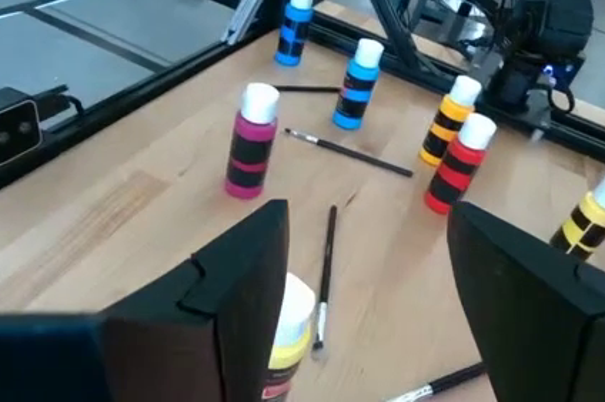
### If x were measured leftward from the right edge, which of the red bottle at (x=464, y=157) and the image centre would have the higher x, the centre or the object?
the centre

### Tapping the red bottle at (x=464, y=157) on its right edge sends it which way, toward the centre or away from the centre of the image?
toward the centre

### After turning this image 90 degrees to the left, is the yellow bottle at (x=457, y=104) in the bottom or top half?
top

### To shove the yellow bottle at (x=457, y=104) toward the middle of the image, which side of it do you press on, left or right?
right

